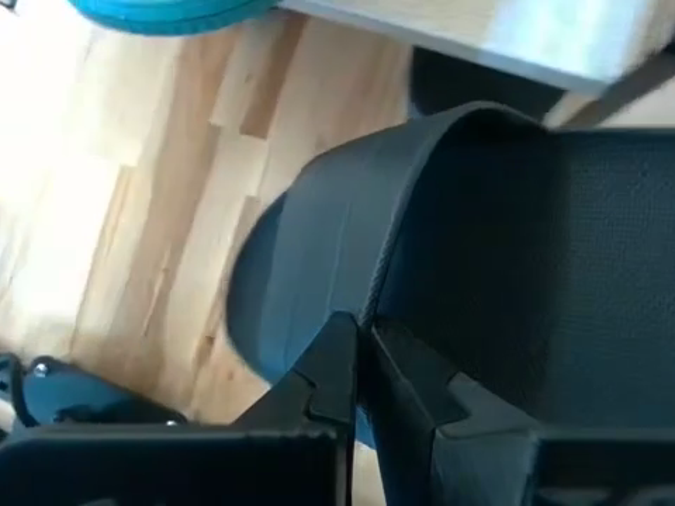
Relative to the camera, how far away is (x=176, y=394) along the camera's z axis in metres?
0.33

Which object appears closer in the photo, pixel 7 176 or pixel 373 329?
pixel 373 329

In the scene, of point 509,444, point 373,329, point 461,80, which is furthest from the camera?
point 461,80

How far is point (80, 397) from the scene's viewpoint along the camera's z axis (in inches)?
12.76

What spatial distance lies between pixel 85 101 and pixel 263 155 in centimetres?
14.8

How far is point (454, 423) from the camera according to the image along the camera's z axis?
58 mm

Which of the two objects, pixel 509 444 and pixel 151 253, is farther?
pixel 151 253

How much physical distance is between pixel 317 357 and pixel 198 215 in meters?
0.27

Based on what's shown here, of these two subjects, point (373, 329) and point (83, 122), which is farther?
point (83, 122)

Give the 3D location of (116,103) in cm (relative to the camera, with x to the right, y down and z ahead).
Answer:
(-16.8, -11.3, 33.9)

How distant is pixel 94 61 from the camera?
0.34m

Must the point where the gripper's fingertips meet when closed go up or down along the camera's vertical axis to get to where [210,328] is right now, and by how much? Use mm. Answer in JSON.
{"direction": "down", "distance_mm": 34}

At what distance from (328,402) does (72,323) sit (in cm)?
34.2

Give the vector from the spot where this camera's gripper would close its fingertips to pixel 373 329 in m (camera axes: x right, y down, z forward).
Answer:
(0.000, -0.004, -0.017)

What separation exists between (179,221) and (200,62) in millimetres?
118

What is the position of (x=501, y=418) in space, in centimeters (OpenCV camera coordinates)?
(2.1, 2.2, 6.0)

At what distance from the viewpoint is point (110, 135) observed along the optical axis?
13.34 inches

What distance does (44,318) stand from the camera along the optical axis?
341 millimetres

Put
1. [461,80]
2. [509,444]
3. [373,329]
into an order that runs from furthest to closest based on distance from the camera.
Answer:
[461,80]
[373,329]
[509,444]

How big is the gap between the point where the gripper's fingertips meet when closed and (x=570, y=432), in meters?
0.07

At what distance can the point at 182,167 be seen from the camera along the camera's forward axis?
33.2cm

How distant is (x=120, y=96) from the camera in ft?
1.11

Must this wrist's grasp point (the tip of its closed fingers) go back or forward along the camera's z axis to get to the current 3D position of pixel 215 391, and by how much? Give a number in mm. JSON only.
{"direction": "forward", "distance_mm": 216}

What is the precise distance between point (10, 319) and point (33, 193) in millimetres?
100

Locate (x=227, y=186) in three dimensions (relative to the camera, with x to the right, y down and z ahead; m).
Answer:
(-0.080, -0.048, 0.328)

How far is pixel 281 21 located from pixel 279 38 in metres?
0.01

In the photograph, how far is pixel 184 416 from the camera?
327mm
